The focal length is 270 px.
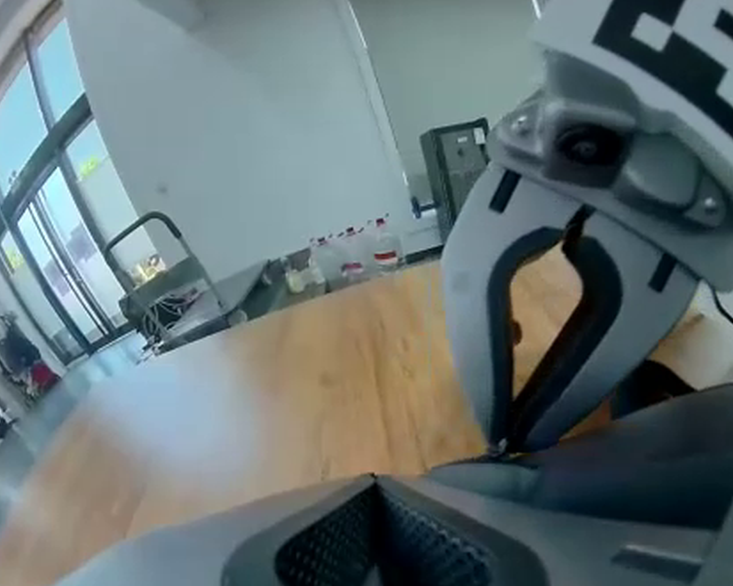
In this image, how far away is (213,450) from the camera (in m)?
0.20

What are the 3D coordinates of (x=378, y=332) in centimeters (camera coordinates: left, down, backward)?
(-1.3, 4.3, -28.3)

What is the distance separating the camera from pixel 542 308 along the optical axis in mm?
233

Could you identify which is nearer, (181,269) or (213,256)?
(181,269)

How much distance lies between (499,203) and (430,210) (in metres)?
2.52

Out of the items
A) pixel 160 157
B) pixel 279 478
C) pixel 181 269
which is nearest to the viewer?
pixel 279 478

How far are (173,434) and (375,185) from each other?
2411 millimetres

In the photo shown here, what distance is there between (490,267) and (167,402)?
407 mm

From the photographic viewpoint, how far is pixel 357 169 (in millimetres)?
2300

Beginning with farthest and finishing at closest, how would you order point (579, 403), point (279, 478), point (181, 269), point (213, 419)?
point (181, 269), point (213, 419), point (279, 478), point (579, 403)

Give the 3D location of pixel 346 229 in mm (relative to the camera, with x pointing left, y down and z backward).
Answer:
(180, -587, -2488)

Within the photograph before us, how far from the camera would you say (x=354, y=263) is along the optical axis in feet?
7.90

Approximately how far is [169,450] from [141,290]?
5.597 feet

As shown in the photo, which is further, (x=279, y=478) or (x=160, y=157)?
(x=160, y=157)

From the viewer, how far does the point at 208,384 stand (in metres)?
0.30

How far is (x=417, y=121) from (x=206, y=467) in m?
2.65

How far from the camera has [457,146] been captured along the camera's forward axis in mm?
1700

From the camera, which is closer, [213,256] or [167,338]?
[167,338]

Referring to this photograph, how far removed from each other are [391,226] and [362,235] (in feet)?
0.98

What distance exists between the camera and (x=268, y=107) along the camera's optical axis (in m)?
2.04

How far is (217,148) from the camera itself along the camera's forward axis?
2140 mm

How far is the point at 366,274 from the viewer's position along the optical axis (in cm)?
242.2

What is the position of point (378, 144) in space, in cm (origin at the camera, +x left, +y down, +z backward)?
(-10.1, -128.1, -221.6)
